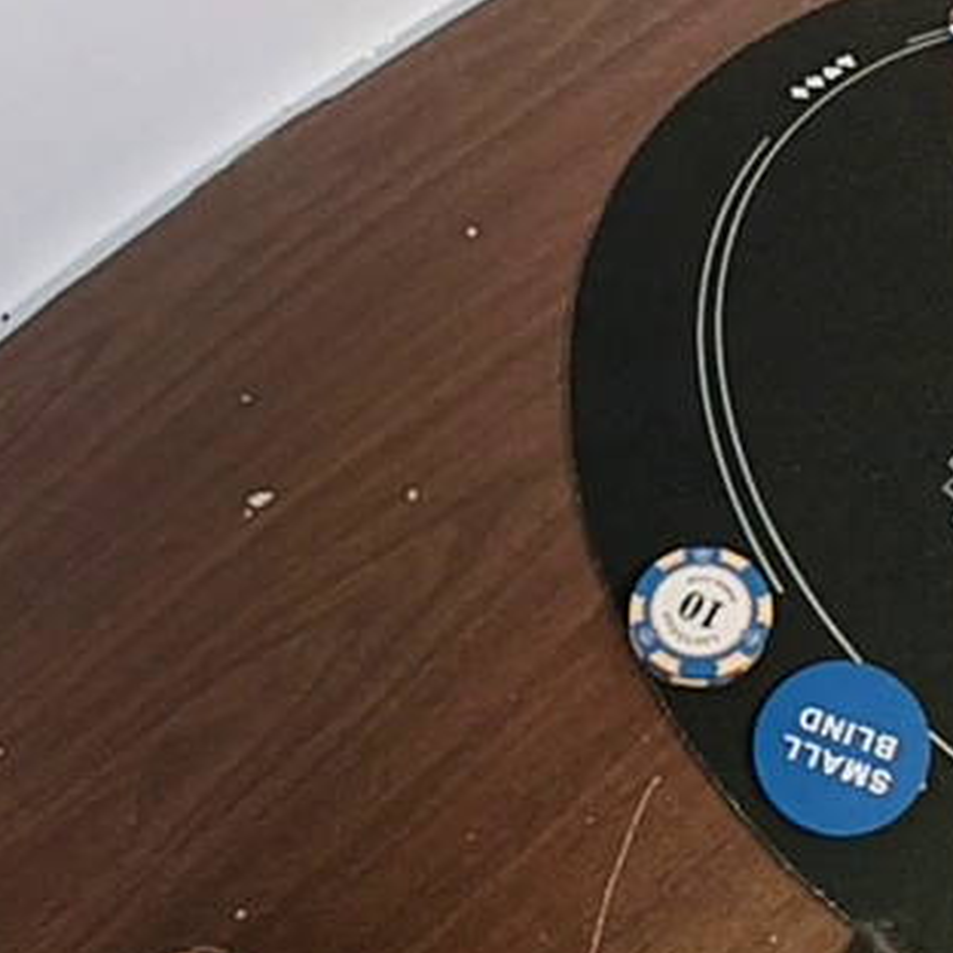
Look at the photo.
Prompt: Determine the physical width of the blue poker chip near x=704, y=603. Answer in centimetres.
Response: It measures about 4.0 centimetres.

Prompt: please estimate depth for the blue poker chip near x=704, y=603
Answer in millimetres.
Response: It's about 275 millimetres away.

